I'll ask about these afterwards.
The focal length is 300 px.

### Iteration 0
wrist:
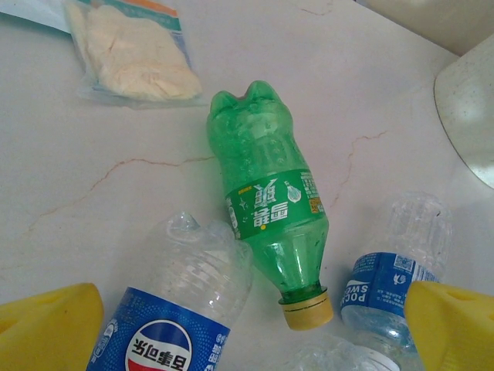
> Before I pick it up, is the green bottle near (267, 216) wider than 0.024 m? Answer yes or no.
yes

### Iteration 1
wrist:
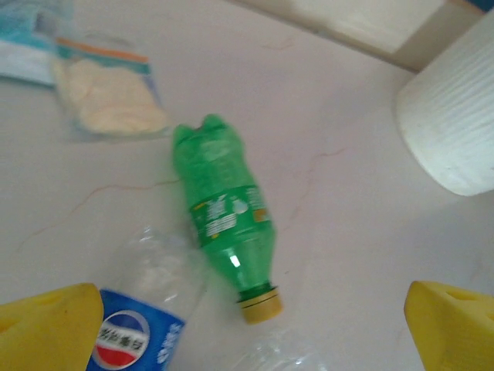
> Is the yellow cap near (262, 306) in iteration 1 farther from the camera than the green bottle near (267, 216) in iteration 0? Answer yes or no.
yes

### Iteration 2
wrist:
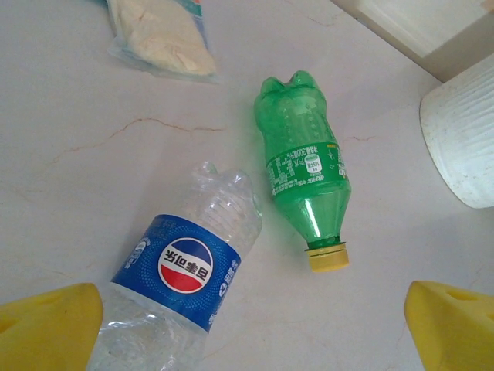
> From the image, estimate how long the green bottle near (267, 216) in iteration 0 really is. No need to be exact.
roughly 0.15 m
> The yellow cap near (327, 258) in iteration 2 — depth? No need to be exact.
roughly 0.22 m
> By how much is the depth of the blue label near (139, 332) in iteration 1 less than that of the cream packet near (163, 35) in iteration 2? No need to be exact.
0.08 m
